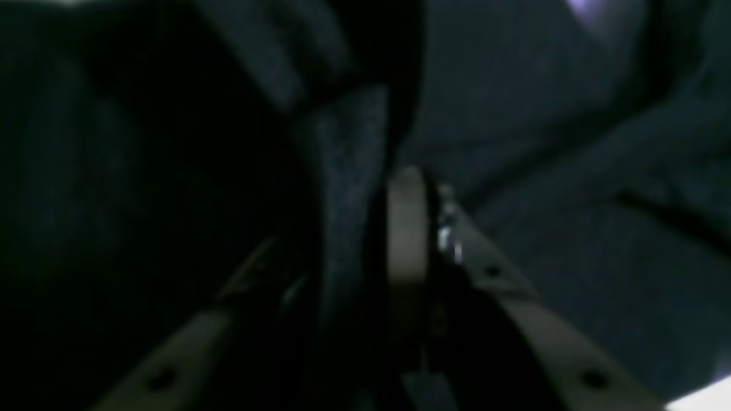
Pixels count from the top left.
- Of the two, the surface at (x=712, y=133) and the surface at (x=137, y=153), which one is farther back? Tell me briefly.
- The surface at (x=712, y=133) is deeper.
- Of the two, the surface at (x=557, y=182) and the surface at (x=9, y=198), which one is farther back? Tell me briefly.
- The surface at (x=557, y=182) is deeper.
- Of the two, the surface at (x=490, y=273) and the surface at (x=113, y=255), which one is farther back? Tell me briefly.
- The surface at (x=113, y=255) is deeper.
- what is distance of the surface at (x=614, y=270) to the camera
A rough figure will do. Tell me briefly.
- Estimated at 16 centimetres.
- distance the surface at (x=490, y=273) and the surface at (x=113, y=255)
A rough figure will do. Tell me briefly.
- Just about 11 centimetres.
